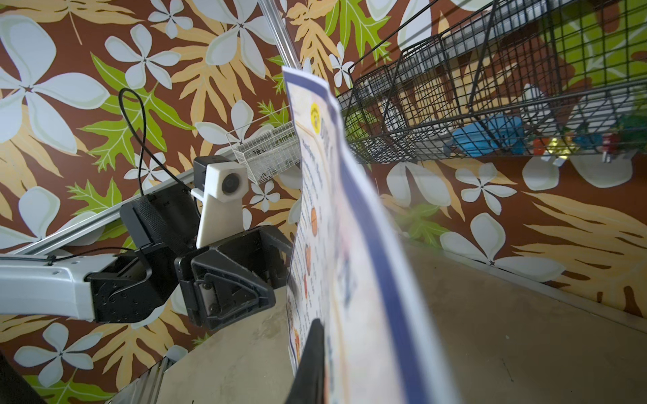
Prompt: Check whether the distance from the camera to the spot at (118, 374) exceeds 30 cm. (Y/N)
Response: Y

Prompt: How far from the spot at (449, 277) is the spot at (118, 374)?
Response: 88.6 cm

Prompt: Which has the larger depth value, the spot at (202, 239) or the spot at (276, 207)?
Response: the spot at (276, 207)

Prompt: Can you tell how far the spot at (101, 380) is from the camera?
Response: 60.3 cm

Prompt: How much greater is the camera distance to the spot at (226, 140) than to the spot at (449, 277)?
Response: 20.4 cm

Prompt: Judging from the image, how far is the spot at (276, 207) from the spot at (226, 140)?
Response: 24.7 cm

